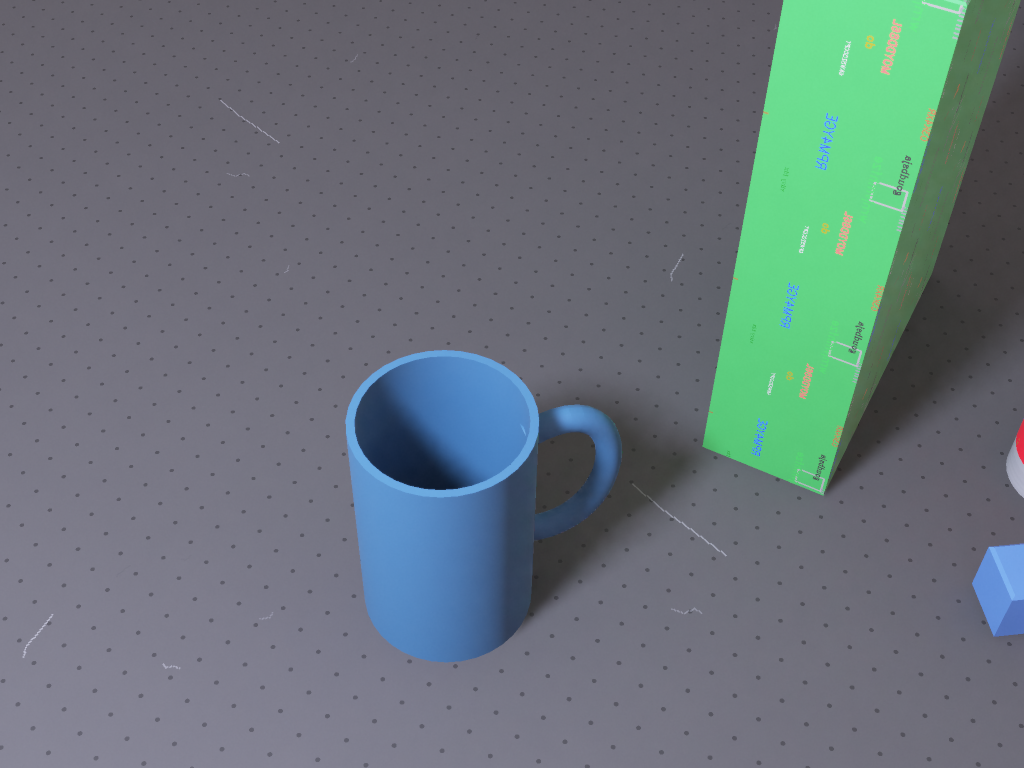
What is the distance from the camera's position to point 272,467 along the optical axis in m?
0.591

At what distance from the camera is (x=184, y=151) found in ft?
2.396

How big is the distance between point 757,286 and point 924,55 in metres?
0.120

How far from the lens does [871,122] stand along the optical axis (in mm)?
453

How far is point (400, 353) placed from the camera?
63.6 cm

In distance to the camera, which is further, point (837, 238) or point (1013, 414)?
point (1013, 414)

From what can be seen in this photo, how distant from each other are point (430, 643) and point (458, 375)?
101 millimetres

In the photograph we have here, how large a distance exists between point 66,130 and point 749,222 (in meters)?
0.404

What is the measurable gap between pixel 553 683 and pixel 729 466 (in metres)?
0.129

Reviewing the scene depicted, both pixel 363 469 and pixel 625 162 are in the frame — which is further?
pixel 625 162

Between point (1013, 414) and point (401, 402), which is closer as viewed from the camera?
point (401, 402)

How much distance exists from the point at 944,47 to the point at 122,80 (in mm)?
493

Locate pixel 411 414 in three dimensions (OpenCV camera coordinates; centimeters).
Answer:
(-3.7, 1.1, 51.4)

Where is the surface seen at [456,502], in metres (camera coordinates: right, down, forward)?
(-0.018, 0.038, 0.457)

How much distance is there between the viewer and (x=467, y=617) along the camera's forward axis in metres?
0.509

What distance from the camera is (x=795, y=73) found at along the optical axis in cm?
45.4

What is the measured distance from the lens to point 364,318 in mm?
651

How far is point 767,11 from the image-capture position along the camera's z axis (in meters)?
0.825

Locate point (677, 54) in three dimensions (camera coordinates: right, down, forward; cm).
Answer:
(9.4, -18.6, 79.4)

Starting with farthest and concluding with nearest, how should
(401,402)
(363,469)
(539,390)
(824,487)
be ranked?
(539,390) > (824,487) > (401,402) > (363,469)

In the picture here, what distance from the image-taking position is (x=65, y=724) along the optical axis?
51.0 centimetres

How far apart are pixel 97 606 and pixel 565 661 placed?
18.2cm

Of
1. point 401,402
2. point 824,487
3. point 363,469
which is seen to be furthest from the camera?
point 824,487
